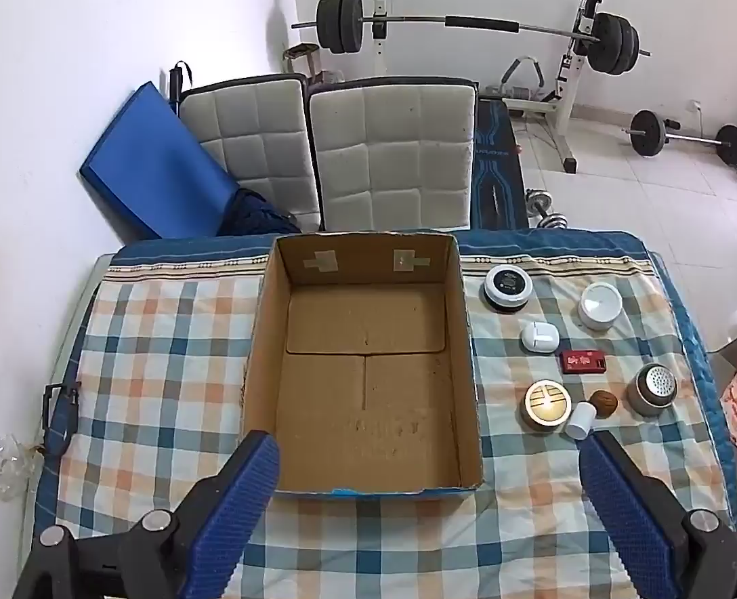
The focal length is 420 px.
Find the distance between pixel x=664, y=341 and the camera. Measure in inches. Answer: About 20.8 inches from the camera.
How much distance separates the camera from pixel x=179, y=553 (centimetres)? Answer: I'd say 6.6 centimetres.
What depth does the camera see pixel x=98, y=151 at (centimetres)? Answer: Around 71.4 centimetres.
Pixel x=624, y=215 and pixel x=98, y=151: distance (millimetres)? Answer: My estimate is 2076 millimetres.
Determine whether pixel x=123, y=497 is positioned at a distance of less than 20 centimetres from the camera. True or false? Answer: false
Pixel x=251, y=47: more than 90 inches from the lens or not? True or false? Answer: false
